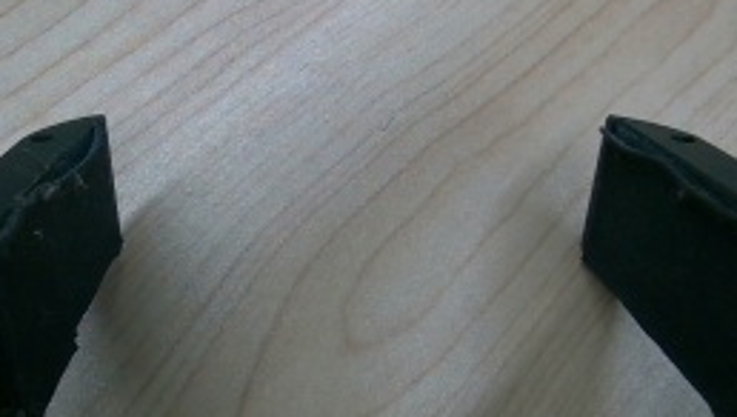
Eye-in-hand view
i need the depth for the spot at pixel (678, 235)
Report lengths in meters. about 0.077 m
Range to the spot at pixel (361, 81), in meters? about 0.114 m
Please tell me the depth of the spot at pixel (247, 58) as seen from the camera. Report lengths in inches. about 4.5 in
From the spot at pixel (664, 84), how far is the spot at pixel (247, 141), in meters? about 0.078 m
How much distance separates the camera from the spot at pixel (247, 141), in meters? about 0.107 m
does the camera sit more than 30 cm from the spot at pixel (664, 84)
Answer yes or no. no
